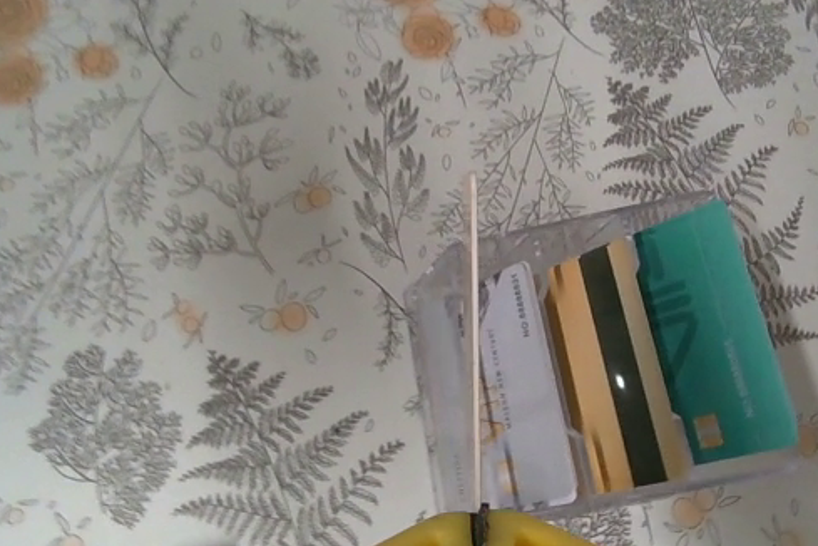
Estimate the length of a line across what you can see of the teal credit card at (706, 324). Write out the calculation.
Actual size ~ 8.7 cm
Opposite edges: (673, 219), (747, 454)
Size in pixels = sqrt((747 - 673)**2 + (454 - 219)**2) = 246 px
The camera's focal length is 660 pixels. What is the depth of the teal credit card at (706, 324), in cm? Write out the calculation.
Depth = focal length * actual size / size in pixels = 660 * 8.7 / 246 = 23.3 cm
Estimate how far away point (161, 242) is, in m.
0.289
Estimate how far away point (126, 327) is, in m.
0.276
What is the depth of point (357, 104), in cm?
31.7
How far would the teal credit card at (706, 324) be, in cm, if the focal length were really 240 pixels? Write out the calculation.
Depth = focal length * actual size / size in pixels = 240 * 8.7 / 246 = 8.5 cm
